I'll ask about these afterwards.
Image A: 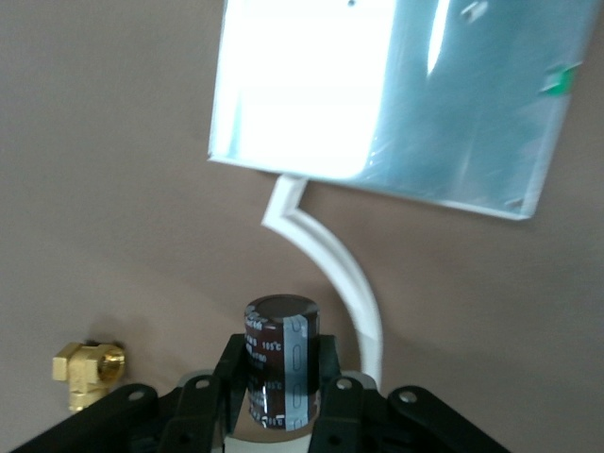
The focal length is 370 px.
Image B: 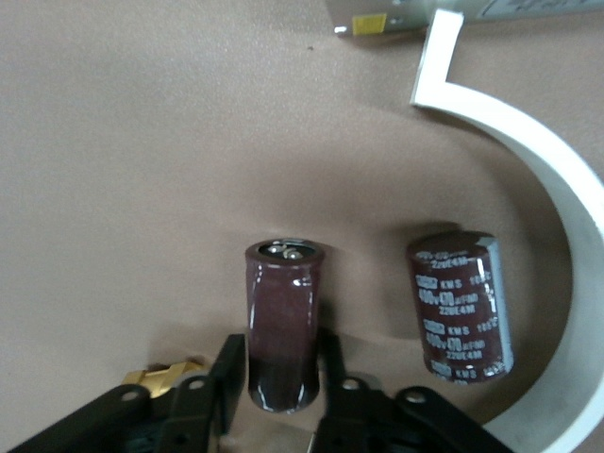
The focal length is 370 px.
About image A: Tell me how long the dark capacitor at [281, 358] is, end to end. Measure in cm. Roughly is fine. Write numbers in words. Five centimetres.
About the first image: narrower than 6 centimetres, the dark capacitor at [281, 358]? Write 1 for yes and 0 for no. 1
